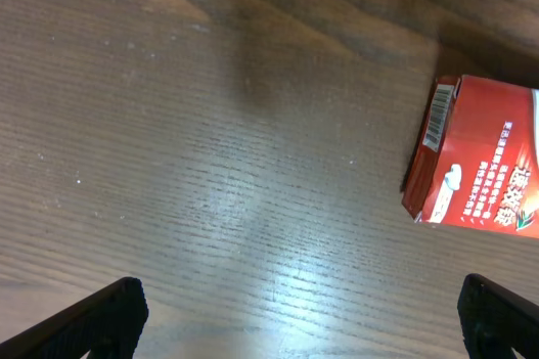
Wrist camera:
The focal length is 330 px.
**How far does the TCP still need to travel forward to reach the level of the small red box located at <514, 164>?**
2.6 inches.

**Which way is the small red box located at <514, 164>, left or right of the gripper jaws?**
Right.

